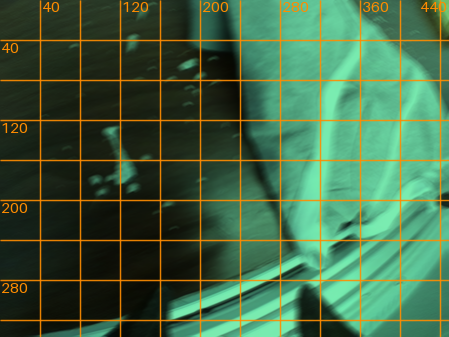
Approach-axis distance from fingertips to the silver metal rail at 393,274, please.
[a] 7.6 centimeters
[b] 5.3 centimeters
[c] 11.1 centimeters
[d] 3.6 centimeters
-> a
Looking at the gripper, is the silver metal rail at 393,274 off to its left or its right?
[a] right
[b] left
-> a
